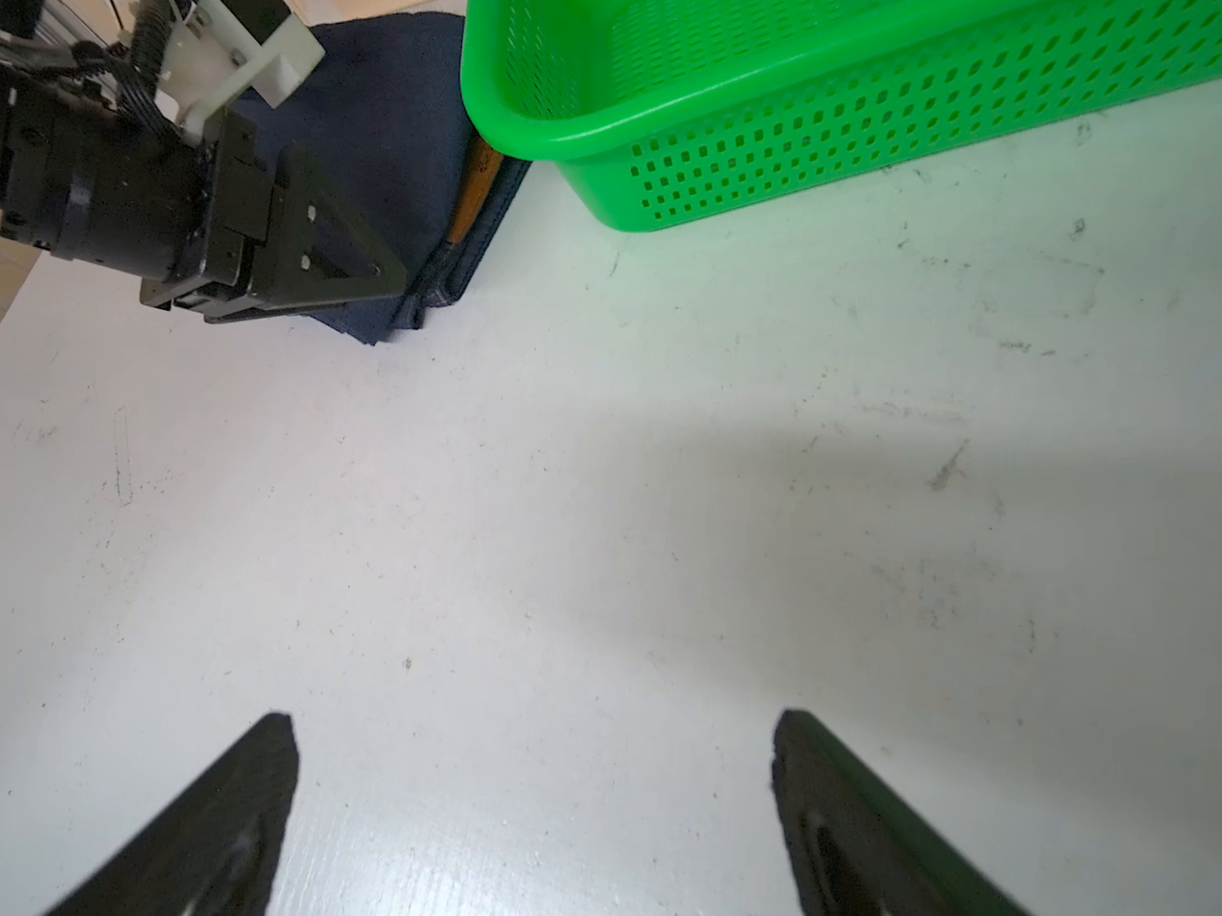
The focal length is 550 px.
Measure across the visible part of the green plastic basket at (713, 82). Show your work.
Physical span ~ 27.3 cm
Opposite edges: (463, 92), (1157, 92)
Span in the image = 1157 - 463 = 694 px
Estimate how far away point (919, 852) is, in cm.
6.3
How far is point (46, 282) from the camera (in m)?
0.56
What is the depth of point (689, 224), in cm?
28.5
